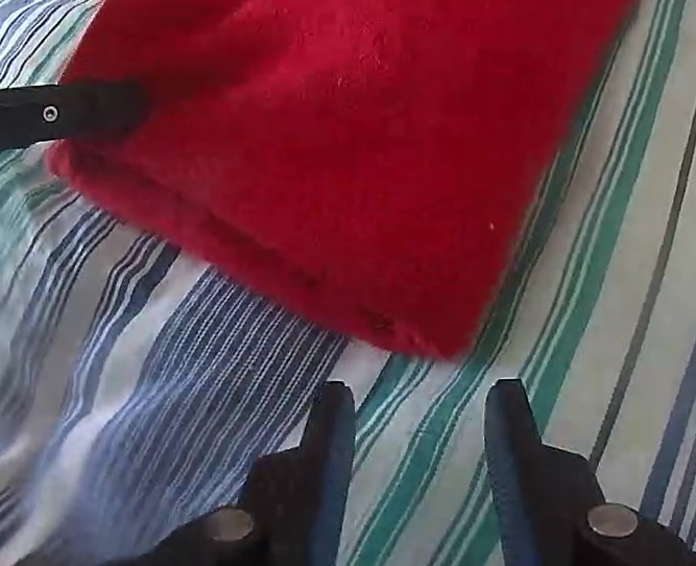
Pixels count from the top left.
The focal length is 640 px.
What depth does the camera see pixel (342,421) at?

0.107 m.

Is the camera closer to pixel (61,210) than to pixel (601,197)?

No.

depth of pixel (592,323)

0.138 m.

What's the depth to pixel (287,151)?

0.169 m.

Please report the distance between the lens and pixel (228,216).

0.169 m.

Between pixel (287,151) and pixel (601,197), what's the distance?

0.084 m.

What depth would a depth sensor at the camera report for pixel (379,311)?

0.150 m.

